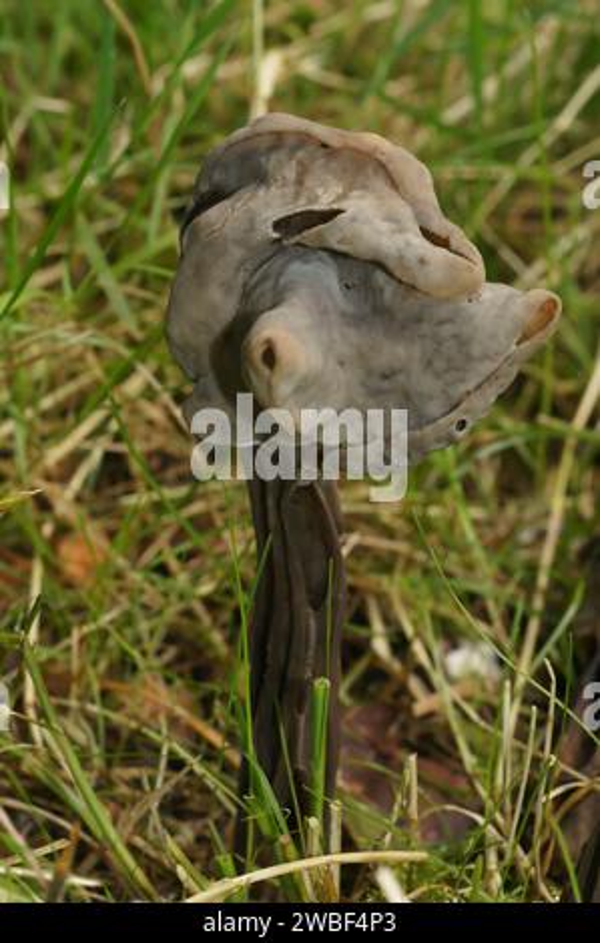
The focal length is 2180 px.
<question>Need to know the nearer one: the spot at pixel 109,472 or the mushroom. Answer in a sentence.</question>
<answer>The mushroom is nearer.</answer>
<question>Need to know the nearer one: the spot at pixel 1,344 or the fluted mushroom stem. Answer in a sentence.</question>
<answer>The fluted mushroom stem is nearer.</answer>
<question>Find the distance between the spot at pixel 468,711 and the camera. Tell me briefly.</question>
<answer>About 33.2 cm from the camera.</answer>
